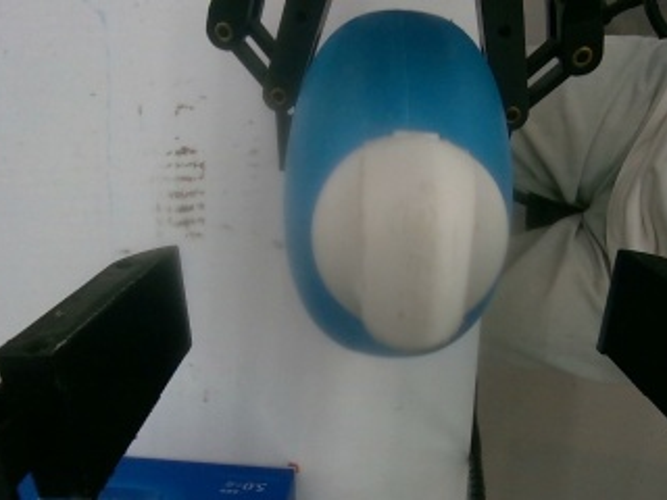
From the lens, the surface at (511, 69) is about 12.6cm away.
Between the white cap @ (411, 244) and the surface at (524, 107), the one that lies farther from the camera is the surface at (524, 107).
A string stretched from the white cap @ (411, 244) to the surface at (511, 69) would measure 8.5cm.
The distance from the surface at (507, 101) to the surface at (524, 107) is 0.5cm.
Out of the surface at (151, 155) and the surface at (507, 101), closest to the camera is the surface at (507, 101).
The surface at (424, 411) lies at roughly 36.7cm from the camera.
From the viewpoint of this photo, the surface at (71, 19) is 35.5cm away.
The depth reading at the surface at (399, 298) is 7.2cm.
